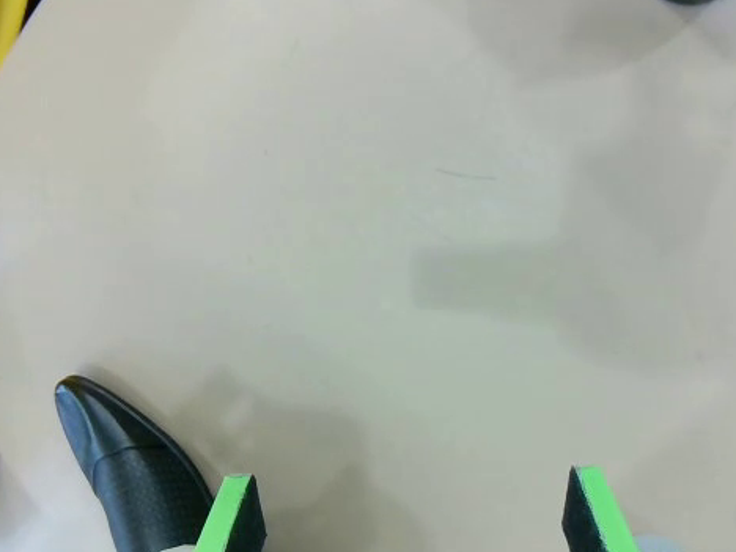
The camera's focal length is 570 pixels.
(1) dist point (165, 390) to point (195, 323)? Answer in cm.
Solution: 5.7 cm
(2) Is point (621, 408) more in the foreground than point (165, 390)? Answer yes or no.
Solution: yes
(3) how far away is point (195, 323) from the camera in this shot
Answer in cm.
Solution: 33.8 cm
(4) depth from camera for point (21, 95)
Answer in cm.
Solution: 35.2 cm
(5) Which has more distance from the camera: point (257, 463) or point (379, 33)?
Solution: point (257, 463)
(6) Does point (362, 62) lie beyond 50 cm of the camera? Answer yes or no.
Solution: no
